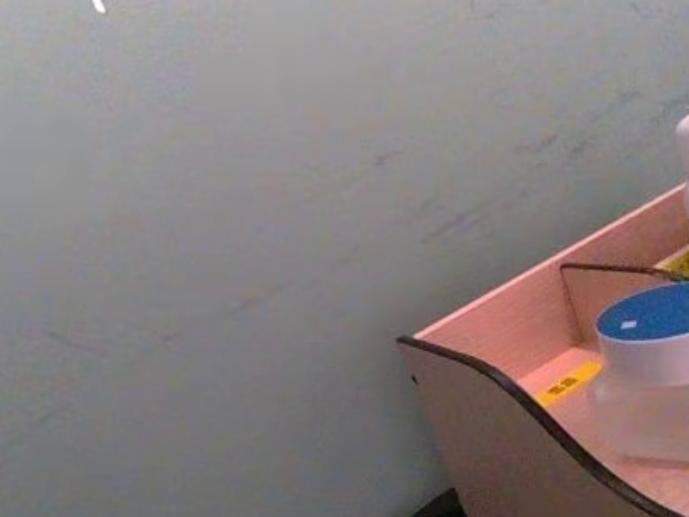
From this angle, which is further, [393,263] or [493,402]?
[393,263]

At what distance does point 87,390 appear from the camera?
1.340ft

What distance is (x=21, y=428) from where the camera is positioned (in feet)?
1.30

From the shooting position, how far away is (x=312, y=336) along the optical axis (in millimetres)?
465

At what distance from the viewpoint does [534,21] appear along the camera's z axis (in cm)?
51.1

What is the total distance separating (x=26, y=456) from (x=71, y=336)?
0.265 feet

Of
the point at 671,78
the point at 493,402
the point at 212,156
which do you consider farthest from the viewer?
the point at 671,78

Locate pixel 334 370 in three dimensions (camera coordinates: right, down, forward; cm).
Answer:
(-0.8, 8.0, 47.4)

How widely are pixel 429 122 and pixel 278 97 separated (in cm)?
11.3

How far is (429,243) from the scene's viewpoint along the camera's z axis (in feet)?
1.62

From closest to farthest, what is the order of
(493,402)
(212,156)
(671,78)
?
1. (493,402)
2. (212,156)
3. (671,78)

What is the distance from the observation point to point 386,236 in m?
0.48

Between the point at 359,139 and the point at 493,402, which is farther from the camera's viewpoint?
the point at 359,139

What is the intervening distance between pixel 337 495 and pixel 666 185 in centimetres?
37.3

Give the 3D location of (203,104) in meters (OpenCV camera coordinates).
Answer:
(-0.089, -0.097, 0.420)

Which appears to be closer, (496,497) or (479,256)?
(496,497)

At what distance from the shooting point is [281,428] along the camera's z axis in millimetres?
463

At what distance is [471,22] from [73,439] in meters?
0.39

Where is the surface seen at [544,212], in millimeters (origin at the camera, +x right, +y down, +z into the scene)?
(155, -35, 531)

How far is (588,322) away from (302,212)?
0.21 metres

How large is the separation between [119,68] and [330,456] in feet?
0.98

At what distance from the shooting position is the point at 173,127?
41.4 centimetres

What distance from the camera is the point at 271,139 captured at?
0.44 metres
